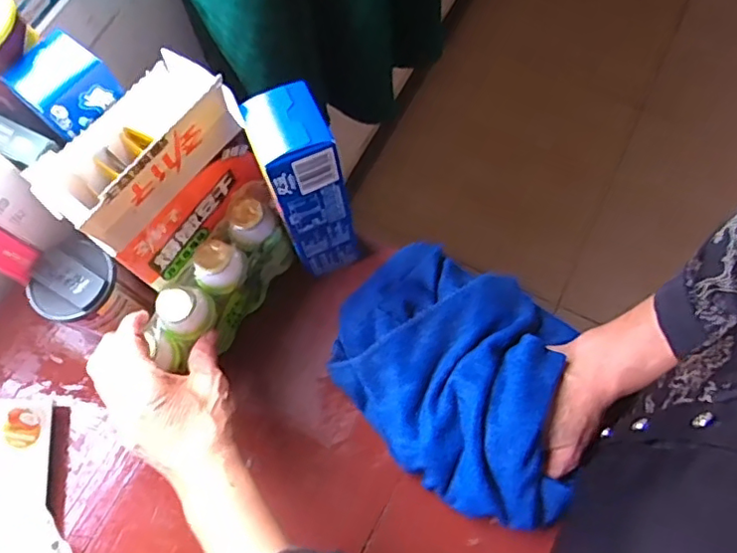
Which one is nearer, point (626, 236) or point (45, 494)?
point (45, 494)

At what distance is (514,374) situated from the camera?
44.1 centimetres

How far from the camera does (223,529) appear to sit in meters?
0.38

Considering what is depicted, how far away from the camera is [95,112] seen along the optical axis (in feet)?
1.38

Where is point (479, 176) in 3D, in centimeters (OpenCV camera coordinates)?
(32.1, -29.0, 168.8)

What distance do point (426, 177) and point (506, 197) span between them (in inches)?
10.25

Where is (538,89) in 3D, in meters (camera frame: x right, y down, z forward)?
(0.495, -0.544, 1.691)

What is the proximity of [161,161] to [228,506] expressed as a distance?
8.99 inches

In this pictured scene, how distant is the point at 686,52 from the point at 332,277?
1.68 meters

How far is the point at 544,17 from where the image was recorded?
1.81 metres

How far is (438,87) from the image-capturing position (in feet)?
5.13

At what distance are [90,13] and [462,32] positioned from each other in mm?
1577

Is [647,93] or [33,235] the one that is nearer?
[33,235]

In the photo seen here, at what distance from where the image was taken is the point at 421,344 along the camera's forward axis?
476 millimetres

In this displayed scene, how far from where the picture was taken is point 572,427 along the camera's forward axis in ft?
1.46

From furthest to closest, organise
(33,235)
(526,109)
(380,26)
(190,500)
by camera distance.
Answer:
1. (526,109)
2. (380,26)
3. (33,235)
4. (190,500)

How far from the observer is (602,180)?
1775mm

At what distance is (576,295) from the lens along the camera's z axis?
172.1 cm

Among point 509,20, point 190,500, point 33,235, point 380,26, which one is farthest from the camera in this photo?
point 509,20

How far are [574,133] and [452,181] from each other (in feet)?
1.36

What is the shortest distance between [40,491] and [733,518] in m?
0.48

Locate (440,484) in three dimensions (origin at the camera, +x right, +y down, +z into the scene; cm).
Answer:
(5.6, 16.3, 45.5)

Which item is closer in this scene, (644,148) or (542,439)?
(542,439)
